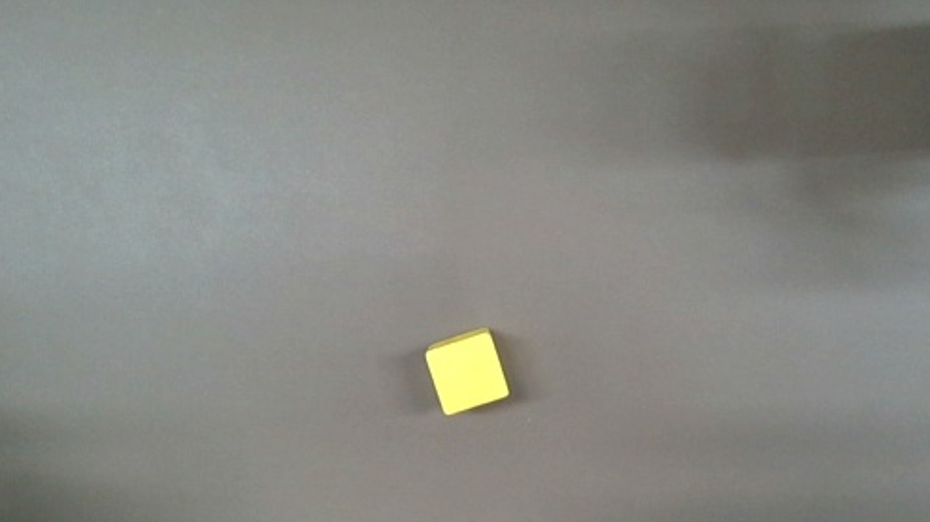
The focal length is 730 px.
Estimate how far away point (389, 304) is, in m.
0.571
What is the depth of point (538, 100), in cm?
55.3
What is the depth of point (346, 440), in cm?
58.2
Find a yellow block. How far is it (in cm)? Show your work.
Pixel: (463, 364)
Endpoints: (455, 338), (478, 406)
Size in the image = √((478 - 455)² + (406 - 338)²) = 72 px
True size ≈ 5.2 cm
Distance from the camera = focal length × true size / size in the image = 730 × 5.2 / 72 = 52.7 cm
